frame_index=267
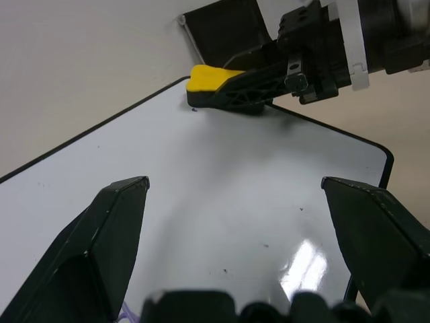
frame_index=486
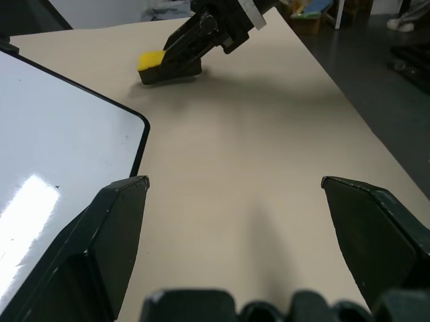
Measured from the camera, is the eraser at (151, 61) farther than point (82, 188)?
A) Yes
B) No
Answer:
A
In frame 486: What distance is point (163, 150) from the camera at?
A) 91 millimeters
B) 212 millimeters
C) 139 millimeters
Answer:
B
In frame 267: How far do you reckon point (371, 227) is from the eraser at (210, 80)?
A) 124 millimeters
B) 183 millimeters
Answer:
B
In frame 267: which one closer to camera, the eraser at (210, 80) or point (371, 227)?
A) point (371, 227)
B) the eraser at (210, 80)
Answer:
A
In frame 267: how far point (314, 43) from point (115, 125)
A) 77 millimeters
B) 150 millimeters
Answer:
B
